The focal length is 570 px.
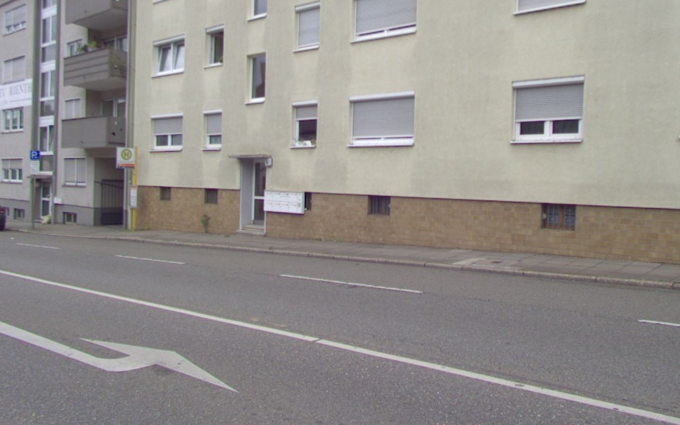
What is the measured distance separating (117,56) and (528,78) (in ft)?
57.9

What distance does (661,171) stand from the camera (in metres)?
11.0

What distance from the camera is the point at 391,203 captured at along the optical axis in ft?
50.1

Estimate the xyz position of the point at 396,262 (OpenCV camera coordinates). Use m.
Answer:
(1.24, 1.05, 12.49)

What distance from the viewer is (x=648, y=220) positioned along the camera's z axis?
36.8 ft

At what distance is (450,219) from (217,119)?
9988mm

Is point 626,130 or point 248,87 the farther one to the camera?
point 248,87

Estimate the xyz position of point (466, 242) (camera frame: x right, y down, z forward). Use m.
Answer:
(3.09, 0.70, 13.85)

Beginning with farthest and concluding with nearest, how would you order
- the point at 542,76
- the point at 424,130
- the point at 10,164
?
the point at 10,164 > the point at 424,130 > the point at 542,76

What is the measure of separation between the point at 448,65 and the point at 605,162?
4453 millimetres

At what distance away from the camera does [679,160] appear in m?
10.8

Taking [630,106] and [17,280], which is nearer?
[17,280]

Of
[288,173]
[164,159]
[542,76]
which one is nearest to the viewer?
[542,76]

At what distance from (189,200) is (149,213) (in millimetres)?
2867

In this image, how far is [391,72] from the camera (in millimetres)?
15100

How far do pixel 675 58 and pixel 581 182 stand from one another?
9.59 feet

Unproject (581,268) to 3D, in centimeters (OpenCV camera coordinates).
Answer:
(458, 103, 1075)

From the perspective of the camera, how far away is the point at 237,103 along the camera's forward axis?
63.2ft

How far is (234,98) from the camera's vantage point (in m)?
19.4

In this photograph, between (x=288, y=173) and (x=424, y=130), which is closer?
(x=424, y=130)

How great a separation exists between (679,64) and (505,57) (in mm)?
3634

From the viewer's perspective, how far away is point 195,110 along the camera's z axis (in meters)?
20.8

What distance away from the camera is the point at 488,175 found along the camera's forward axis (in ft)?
43.9
